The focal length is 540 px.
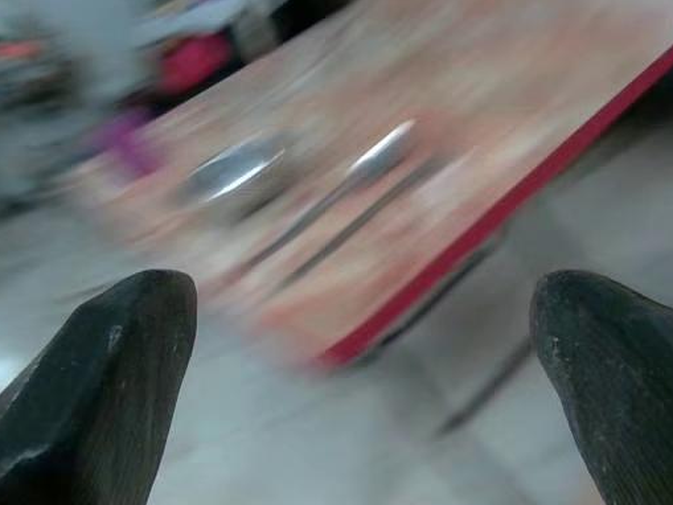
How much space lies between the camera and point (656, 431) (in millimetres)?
65

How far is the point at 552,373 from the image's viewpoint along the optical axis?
95 millimetres

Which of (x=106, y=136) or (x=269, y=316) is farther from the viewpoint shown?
(x=106, y=136)

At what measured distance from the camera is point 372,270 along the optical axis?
0.35 meters

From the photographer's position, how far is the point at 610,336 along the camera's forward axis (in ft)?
0.24

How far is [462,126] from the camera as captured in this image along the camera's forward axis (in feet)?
1.55

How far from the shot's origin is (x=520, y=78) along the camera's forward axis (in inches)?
20.10

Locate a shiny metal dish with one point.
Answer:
[234, 172]

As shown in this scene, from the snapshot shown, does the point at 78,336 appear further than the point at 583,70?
No

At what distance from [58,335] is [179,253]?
417 millimetres

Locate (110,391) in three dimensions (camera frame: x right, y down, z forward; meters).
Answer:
(-0.027, 0.017, 0.063)

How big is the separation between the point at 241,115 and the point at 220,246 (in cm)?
40.3

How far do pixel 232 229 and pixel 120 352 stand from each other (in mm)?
413

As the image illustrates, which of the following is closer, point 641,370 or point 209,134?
point 641,370

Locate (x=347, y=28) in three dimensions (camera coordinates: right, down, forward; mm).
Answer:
(20, -417, 990)

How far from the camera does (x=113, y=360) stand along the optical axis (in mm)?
65

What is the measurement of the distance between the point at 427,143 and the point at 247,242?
17.7cm

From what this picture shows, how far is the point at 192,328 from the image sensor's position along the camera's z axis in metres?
0.10

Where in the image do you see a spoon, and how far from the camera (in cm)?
(381,150), 46.0 cm
